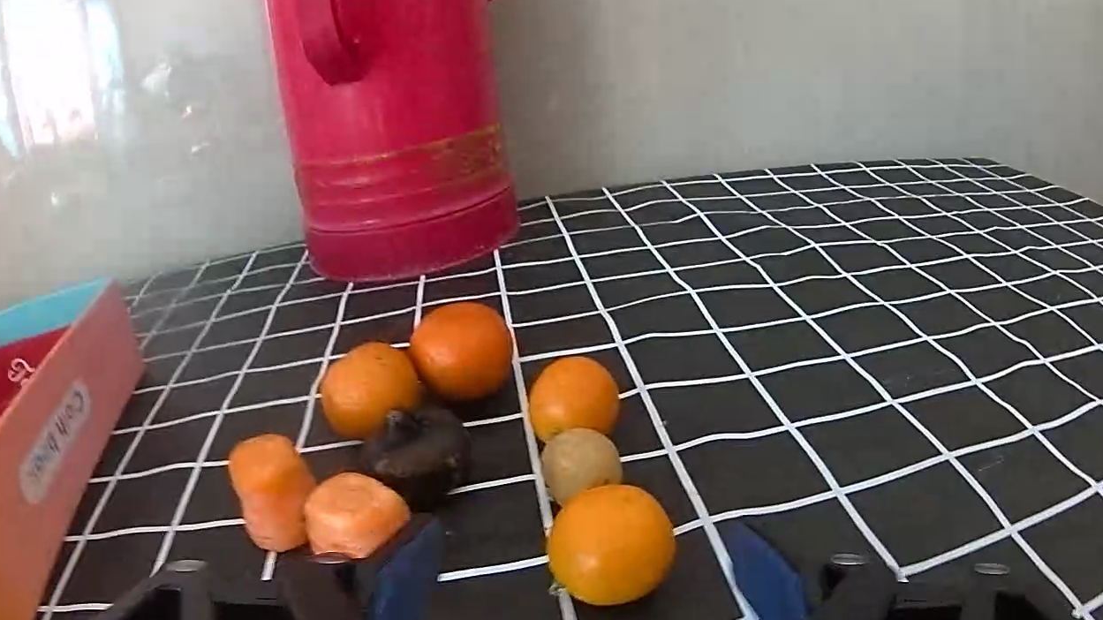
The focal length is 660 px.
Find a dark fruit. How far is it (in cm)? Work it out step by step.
Pixel: (418, 453)
Opposite edges: (384, 423), (460, 484)
Size in the image = √((460 - 384)² + (484 - 423)²) = 97 px
Real size ≈ 3.2 cm
Depth = focal length × real size / size in the image = 660 × 3.2 / 97 = 21.8 cm
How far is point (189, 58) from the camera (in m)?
0.414
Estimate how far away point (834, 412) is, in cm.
23.7
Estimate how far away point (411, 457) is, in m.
0.205
